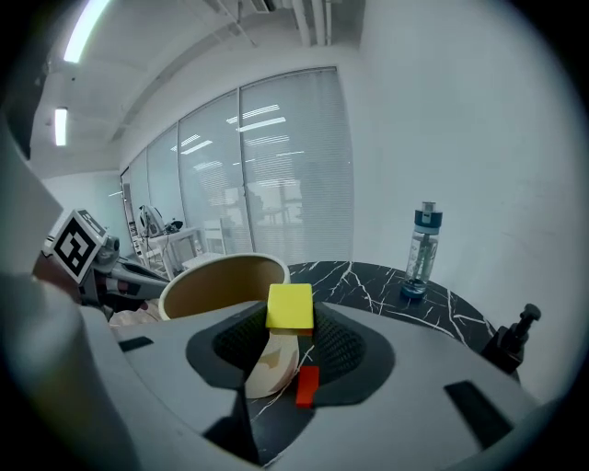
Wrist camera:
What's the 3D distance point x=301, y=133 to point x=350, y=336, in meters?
Roughly 1.472 meters in a straight line.

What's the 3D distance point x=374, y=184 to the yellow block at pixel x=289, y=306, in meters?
Roughly 1.292 meters in a straight line.

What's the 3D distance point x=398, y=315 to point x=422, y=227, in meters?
Roughly 0.224 meters in a straight line.

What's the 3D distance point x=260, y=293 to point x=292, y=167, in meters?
Roughly 1.246 meters in a straight line.

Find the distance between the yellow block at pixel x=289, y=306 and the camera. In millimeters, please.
Approximately 96 millimeters.

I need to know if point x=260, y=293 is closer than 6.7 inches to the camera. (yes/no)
No.

